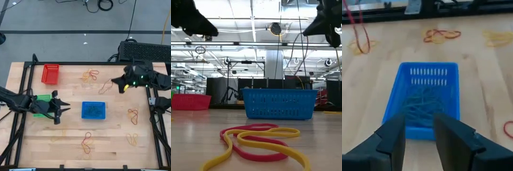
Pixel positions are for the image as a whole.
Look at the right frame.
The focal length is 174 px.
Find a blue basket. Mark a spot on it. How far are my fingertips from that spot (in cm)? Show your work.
Where the fingertips would meet: at (419, 121), depth: about 11.0 cm
Blue basket: at (427, 97), depth: about 34.8 cm
Forward = object depth - fingertip depth = 34.8 - 11.0 = 23.8 cm
Right of the fingertips: about 3.8 cm
Down from the fingertips: about -0.7 cm
Straight-line distance = sqrt(forward^2 + right^2 + down^2) = sqrt(23.8^2 + 3.8^2 + (-0.7)^2) = 24.1 cm
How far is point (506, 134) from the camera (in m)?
0.279
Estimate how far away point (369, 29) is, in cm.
59.6
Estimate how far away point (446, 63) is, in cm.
33.2
